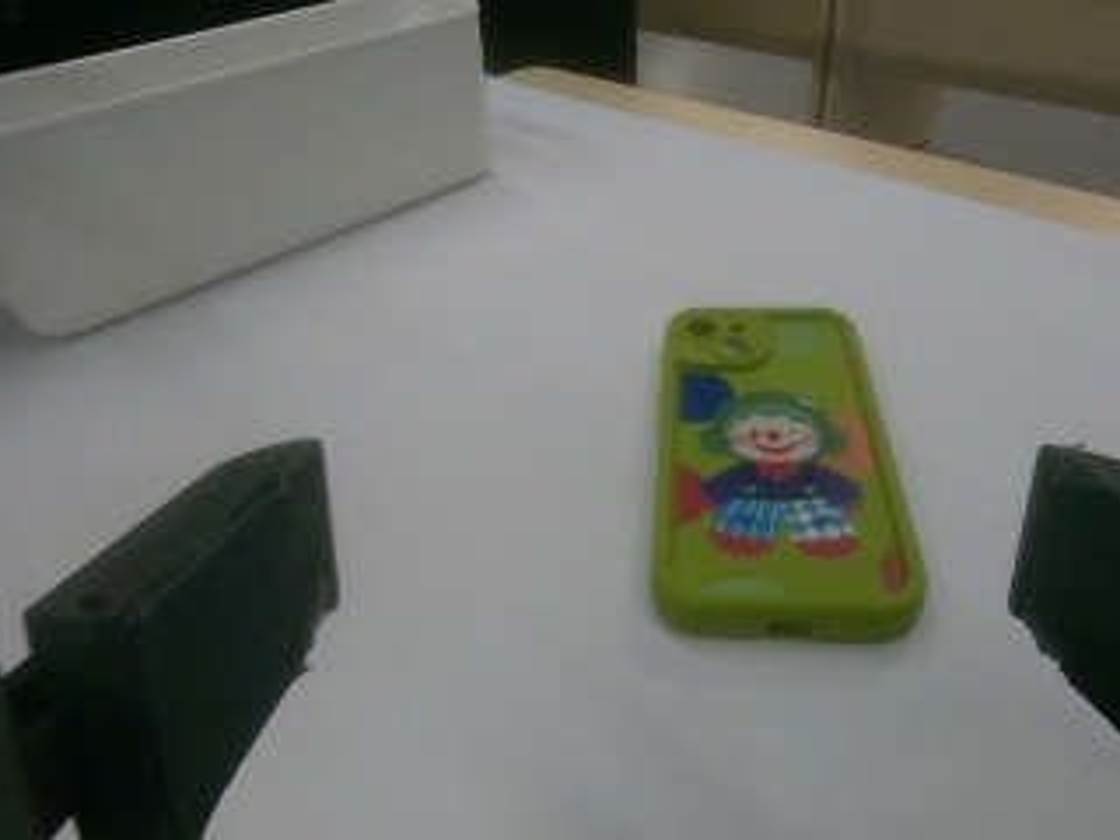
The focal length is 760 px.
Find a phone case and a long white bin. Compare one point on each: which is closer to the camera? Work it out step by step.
Phone case: at (785, 533), depth ≈ 22.3 cm
Long white bin: at (131, 169), depth ≈ 33.4 cm
Compare the depths: 22.3 < 33.4
Answer: phone case
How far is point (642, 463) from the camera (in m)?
0.27
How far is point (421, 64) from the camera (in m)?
0.40
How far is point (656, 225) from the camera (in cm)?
40.7
